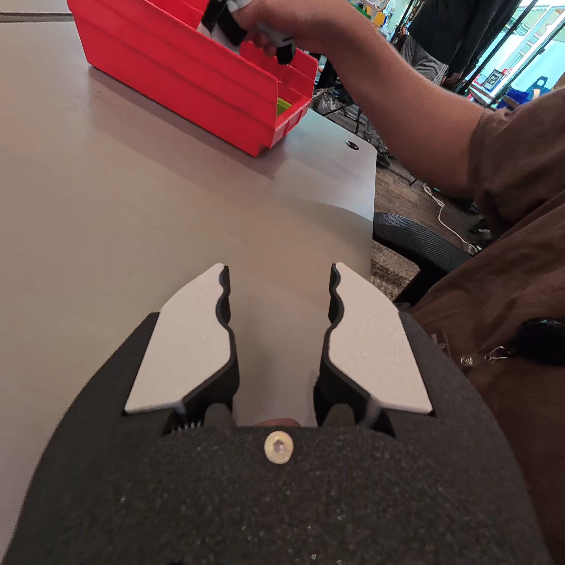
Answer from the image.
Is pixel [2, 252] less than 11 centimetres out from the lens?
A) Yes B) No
B
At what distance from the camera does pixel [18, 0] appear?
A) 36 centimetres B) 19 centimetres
A
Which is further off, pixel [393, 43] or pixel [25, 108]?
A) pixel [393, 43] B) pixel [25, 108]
A
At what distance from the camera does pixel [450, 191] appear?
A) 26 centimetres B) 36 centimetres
B
